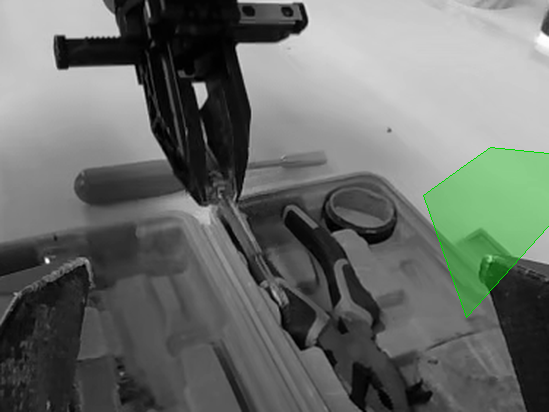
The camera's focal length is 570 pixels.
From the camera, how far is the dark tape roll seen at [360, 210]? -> About 13.5 in
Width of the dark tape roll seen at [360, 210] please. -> About 1.7 in
